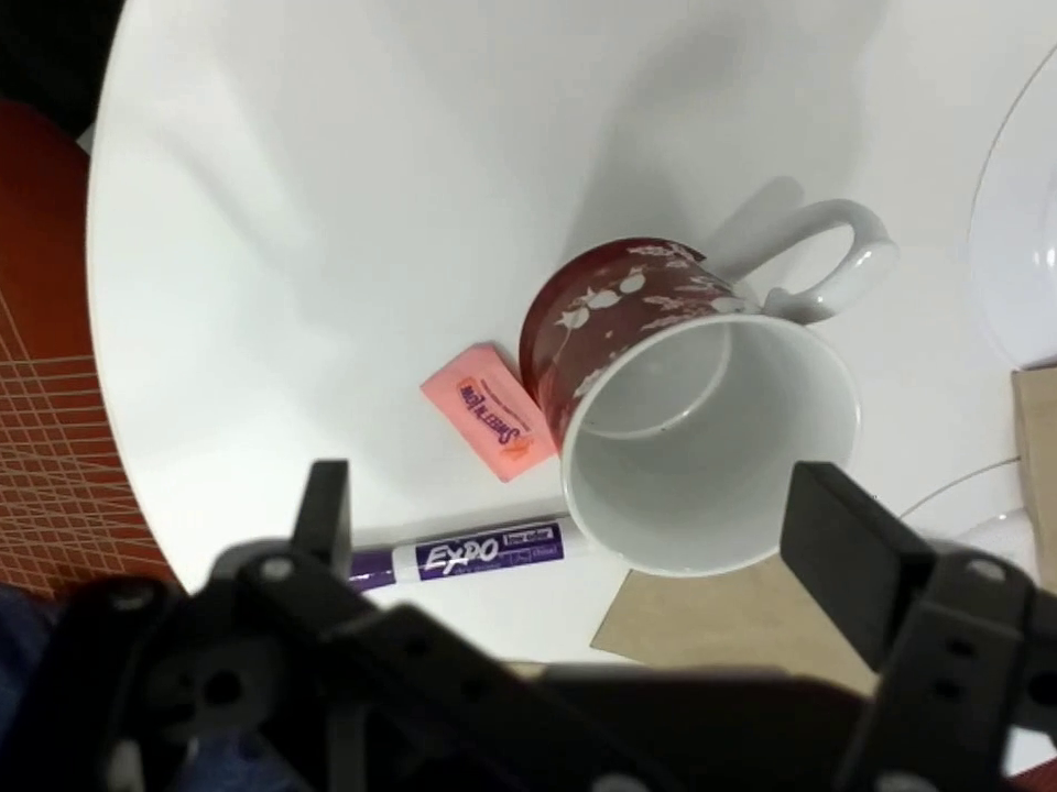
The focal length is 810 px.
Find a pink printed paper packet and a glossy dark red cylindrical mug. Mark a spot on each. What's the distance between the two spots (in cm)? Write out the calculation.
Pink printed paper packet: at (487, 413), depth ≈ 33.5 cm
Glossy dark red cylindrical mug: at (693, 396), depth ≈ 34.1 cm
Offset across the image ≈ 8.8 cm
Depth offset = 34.1 − 33.5 = 0.6 cm
Total distance = √(offset across the image² + depth offset²) = √(8.8² + 0.6²) = 8.8 cm
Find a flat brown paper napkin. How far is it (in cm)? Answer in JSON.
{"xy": [727, 615], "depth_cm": 39.5}
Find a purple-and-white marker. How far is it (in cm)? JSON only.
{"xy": [479, 553], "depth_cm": 35.5}
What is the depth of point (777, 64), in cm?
28.8
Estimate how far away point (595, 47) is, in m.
0.281
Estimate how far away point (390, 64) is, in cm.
27.9
